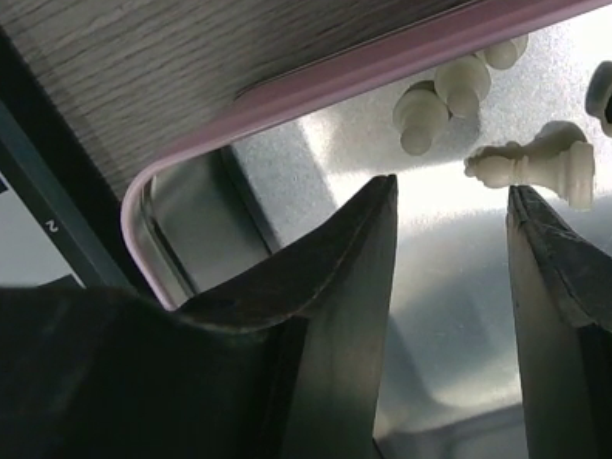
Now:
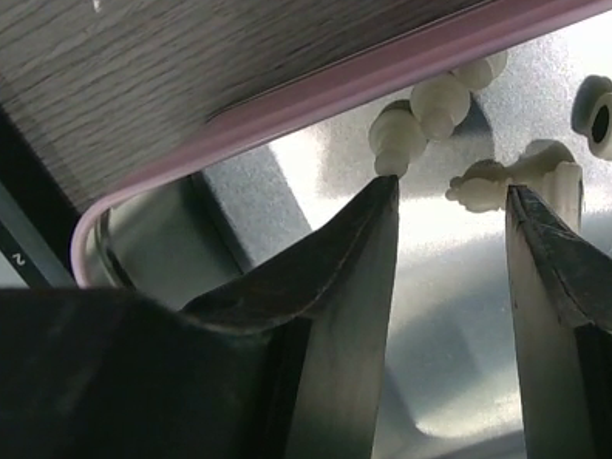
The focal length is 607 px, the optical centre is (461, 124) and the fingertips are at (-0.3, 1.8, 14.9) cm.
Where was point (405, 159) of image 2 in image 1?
[429, 136]
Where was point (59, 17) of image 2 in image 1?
out of view
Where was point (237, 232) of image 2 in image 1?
[262, 204]
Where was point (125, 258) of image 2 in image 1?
[165, 224]
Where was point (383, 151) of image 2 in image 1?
[408, 128]
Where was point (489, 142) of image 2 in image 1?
[507, 122]
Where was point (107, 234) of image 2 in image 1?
[149, 199]
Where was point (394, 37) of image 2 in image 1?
[420, 20]
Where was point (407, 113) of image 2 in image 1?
[430, 93]
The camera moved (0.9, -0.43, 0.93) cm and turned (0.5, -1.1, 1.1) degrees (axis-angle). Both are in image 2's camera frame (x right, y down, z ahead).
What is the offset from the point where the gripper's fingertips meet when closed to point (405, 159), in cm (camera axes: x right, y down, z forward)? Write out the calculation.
In image 1: (429, 136)
Lens distortion: small
Corrected for the turn = (429, 136) rotated by (-0.5, 1.1, -1.1) degrees = (441, 142)
Shift in x = 441 - 405 = 36 px
Pixels from centre = 441 - 461 = -20 px
Depth = (focal length * move right - pixels from centre * move ahead) / shift = (607 * 0.9 - (-20) * 0.93) / 36 = (546.3 - (-18.6)) / 36 = 564.9 / 36 = 15.7 cm
Right of the camera = (x - centre x) * depth / focal length = (405 - 461) * 15.7 / 607 = -1.4 cm
Down from the camera = (y - centre y) * depth / focal length = (159 - 124) * 15.7 / 607 = 0.9 cm
From the fingertips = (right, down, depth) - fingertips = (-1.4, 0.9, 15.7) - (-0.3, 1.8, 14.9) = (-1.1, -0.9, 0.8) cm
Is that point where the fingertips would close? maybe
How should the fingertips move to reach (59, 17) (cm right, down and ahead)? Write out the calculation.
In image 1: out of view, so can't triangulate
Depth by eye ≈ 16.8 cm
Right of the camera ≈ -11.3 cm
Down from the camera ≈ -3.0 cm
From the fingertips = (right, down, depth) - fingertips = (-11.3, -3.0, 16.8) - (-0.3, 1.8, 14.9) = (-11.0, -4.8, 1.9) cm
Is that point where the fingertips would close? no
